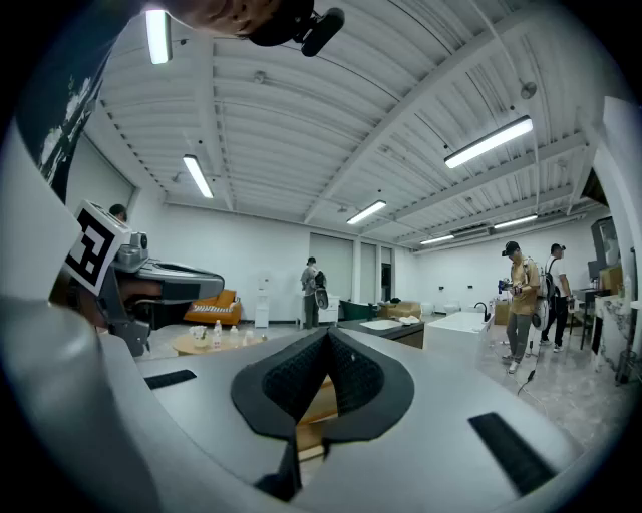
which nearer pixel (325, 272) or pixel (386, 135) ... Pixel (386, 135).
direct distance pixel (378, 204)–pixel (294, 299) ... 2.91 m.
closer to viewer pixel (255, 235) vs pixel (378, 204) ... Pixel (378, 204).
